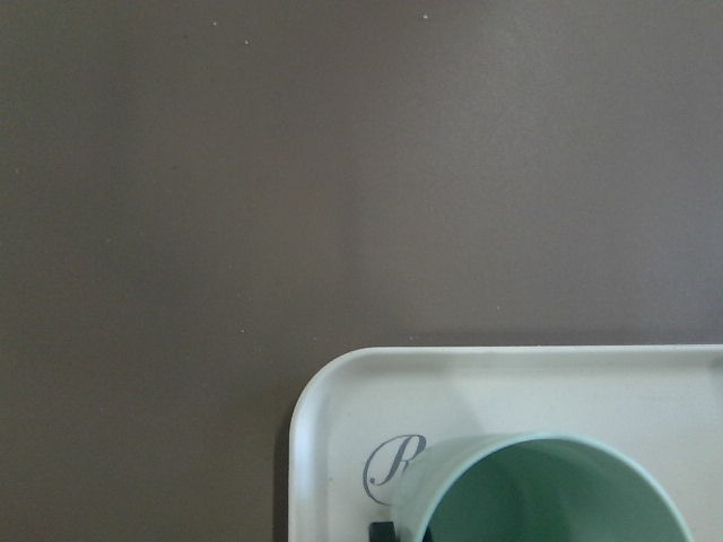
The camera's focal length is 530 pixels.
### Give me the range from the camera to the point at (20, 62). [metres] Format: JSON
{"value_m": 0.234}

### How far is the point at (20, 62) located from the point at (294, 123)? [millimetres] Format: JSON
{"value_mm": 125}

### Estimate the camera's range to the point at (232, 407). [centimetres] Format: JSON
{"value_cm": 21.6}

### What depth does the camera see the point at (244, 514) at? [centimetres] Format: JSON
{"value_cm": 20.9}

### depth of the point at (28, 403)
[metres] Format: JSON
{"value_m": 0.209}

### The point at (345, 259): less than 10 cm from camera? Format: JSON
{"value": false}

